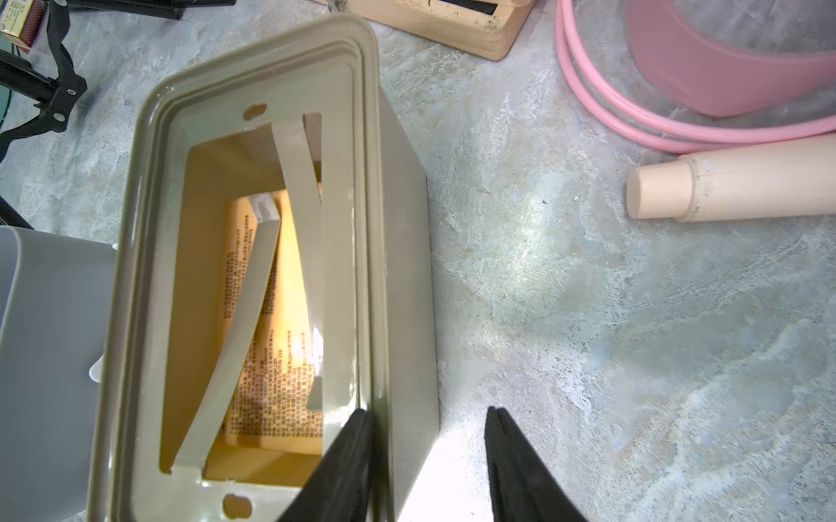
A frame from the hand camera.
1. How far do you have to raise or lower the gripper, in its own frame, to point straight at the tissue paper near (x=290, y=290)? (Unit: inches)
0.8 in up.
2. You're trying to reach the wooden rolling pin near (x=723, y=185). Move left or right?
Right.
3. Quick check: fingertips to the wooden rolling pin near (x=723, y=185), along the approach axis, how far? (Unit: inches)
2.6 in.
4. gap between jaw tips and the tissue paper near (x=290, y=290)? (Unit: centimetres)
7.5 cm.
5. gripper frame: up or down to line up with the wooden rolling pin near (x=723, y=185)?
Up.
